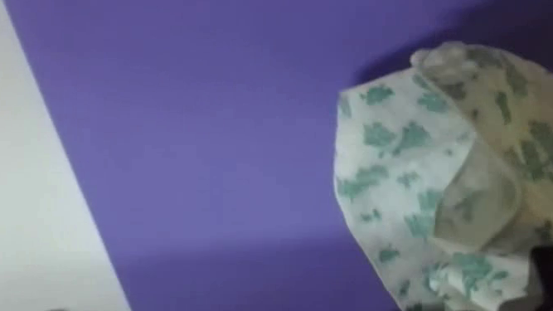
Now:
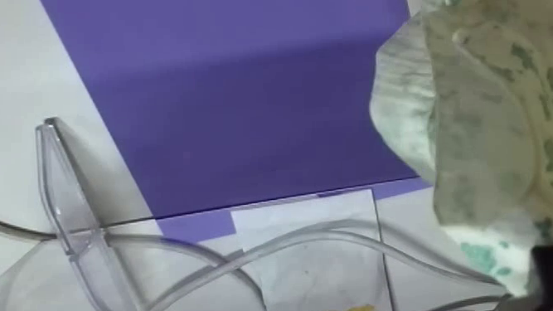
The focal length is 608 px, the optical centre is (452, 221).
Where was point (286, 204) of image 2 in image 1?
out of view
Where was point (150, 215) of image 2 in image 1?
out of view
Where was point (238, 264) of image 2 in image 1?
out of view
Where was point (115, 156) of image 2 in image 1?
out of view
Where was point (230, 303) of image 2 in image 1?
out of view
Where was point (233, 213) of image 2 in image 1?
out of view
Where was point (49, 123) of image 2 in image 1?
out of view
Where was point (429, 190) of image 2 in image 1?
out of view
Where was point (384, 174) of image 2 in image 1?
out of view
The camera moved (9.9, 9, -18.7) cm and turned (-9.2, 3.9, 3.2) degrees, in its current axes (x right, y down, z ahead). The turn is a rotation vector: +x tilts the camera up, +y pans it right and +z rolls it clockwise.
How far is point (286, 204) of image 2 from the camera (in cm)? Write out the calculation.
Same point in image 1: out of view, so can't triangulate
Estimated depth ≈ 54.5 cm
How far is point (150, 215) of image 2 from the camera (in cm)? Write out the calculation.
Same point in image 1: out of view, so can't triangulate
Estimated depth ≈ 53.5 cm
